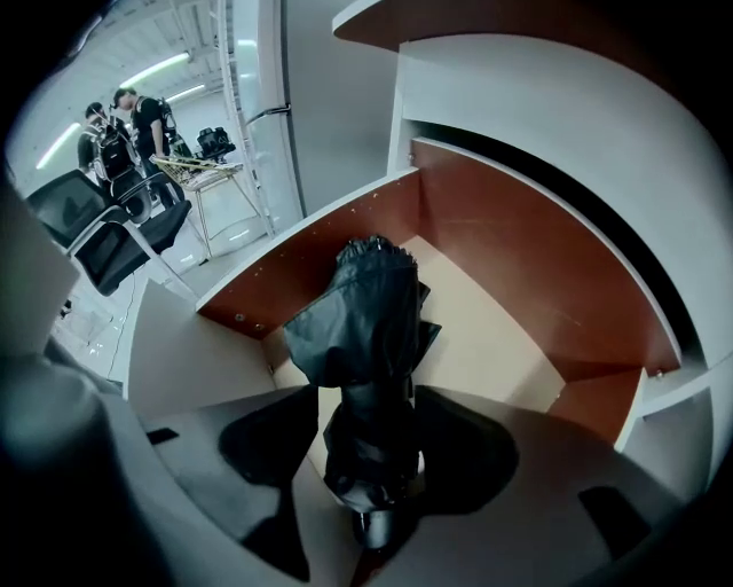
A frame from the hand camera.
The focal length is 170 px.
Q1. Tell me the distance between point (210, 282) and the folded black umbrella near (365, 307).
A1. 1.111 m.

Q2. Depth-wise, how much farther is point (210, 282) than point (443, 325)?
A2. 0.607 m.

Q3. I need to know: is the folded black umbrella near (365, 307) nearer the camera than point (369, 250) is? Yes or no?
A3. Yes.

Q4. Tell me which of point (489, 162) and point (440, 253) sits nearer to the lens.
A4. Point (489, 162).

Q5. How far is point (330, 272) from where the picture was taken?
A5. 0.194 m.

Q6. For this image, determine the depth of point (446, 384).
A6. 0.153 m.

Q7. Checking: how far is point (330, 272) from point (489, 162)?
A7. 0.183 m.

